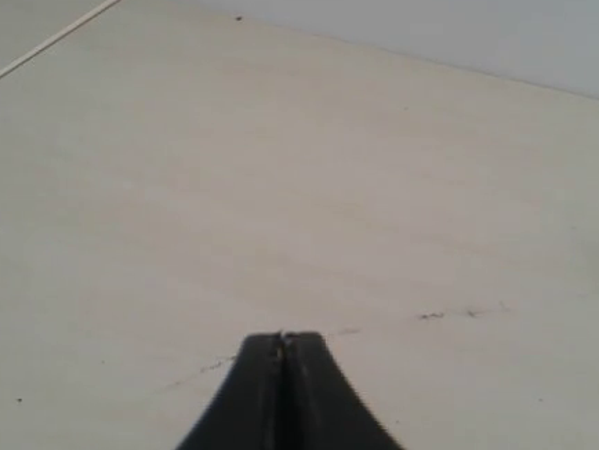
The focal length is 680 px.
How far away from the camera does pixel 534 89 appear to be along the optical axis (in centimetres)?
65.4

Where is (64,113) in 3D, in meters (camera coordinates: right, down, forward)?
(-0.175, -0.083, 0.499)

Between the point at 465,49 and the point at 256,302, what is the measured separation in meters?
0.400

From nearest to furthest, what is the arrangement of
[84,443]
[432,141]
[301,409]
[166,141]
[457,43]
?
1. [301,409]
2. [84,443]
3. [166,141]
4. [432,141]
5. [457,43]

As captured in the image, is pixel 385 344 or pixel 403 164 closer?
pixel 385 344

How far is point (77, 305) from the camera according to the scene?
352 millimetres

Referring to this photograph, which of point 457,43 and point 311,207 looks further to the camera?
point 457,43

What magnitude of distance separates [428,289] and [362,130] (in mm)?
184

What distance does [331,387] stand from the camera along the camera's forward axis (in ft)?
0.314

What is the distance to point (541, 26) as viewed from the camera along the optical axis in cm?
62.8

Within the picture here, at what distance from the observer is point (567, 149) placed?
0.564 m

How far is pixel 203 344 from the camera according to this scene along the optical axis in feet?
1.127

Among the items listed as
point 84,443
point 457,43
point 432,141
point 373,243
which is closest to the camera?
point 84,443

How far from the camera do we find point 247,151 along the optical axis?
496 millimetres

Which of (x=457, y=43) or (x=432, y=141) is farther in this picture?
(x=457, y=43)

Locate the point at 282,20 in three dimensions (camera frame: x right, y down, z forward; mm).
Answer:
(-18, -209, 686)

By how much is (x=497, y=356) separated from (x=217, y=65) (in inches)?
14.26

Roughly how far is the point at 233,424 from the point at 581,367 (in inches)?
12.89

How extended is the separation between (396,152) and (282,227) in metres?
0.140

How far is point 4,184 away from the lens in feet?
1.388

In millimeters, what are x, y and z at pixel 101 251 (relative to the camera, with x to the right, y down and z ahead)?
(-114, 15, 387)

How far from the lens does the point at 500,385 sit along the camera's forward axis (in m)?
0.350

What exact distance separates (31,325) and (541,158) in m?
0.401
